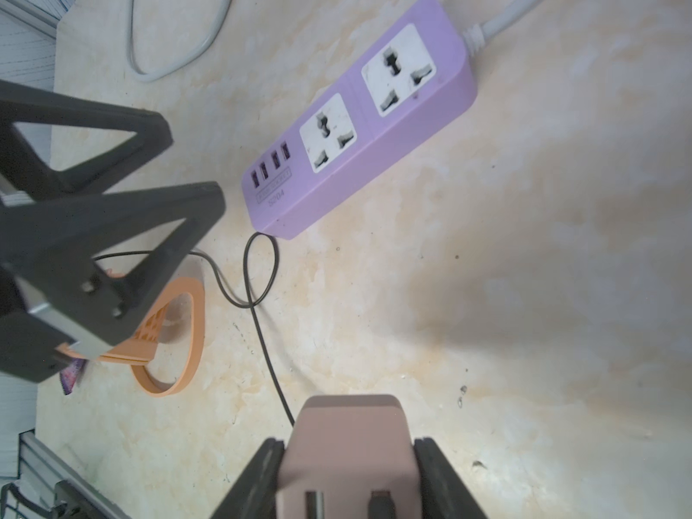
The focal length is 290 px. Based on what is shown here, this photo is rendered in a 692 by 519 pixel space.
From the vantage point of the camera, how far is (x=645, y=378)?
0.391 feet

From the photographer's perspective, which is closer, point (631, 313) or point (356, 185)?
point (631, 313)

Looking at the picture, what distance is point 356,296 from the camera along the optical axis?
0.631 ft

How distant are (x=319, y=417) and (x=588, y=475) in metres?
0.129

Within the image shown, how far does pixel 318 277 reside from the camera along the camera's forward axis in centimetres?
20.9

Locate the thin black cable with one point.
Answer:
(266, 350)

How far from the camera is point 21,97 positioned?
12.1 centimetres

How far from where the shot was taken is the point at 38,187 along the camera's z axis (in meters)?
0.141

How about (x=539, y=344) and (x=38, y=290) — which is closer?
(x=38, y=290)

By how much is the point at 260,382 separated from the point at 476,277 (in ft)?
0.591

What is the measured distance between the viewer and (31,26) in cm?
50.5

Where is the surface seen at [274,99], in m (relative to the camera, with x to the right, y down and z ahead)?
(-0.058, -0.122, 0.242)

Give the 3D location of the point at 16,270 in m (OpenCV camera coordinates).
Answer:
(-0.102, 0.003, 0.091)

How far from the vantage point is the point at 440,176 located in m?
0.168

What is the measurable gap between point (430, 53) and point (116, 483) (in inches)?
19.82

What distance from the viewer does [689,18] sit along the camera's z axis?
119 mm

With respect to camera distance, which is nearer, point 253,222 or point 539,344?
point 539,344

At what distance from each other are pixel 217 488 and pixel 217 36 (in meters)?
0.391

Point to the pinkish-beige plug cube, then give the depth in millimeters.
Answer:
[348,430], 87 millimeters

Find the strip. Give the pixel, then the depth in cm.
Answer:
(354, 125), 16.0 cm
